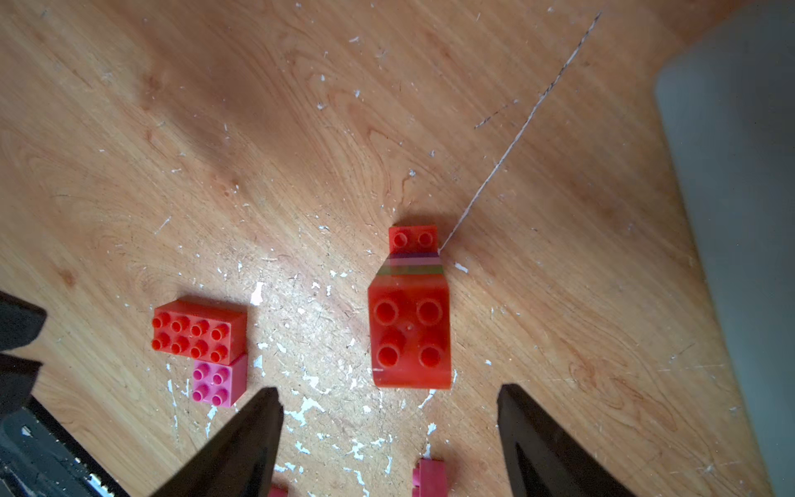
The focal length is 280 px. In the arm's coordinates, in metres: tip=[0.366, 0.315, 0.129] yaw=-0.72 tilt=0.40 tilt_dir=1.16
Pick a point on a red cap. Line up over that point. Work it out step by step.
Red cap: at (408, 336)
Going straight down, the gripper lands at: (395, 380)
Error right in the image: about 0.005 m
Error up in the image: about 0.016 m
Image right, in the arm's axes = (cos(yaw), sin(yaw)) = (cos(-0.72), sin(-0.72)) = (0.752, -0.659)
Image up, in the arm's axes = (-sin(yaw), cos(yaw)) = (0.659, 0.752)
Move = error right * image right + error up * image up = 0.005 * (0.752, -0.659) + 0.016 * (0.659, 0.752) = (0.014, 0.009) m
New position = tip + move = (0.366, 0.315) + (0.014, 0.009) = (0.380, 0.324) m
Length of the move = sqrt(0.014^2 + 0.009^2) = 0.017 m
Lined up to begin with (within 0.02 m)? 0.017 < 0.02, so yes
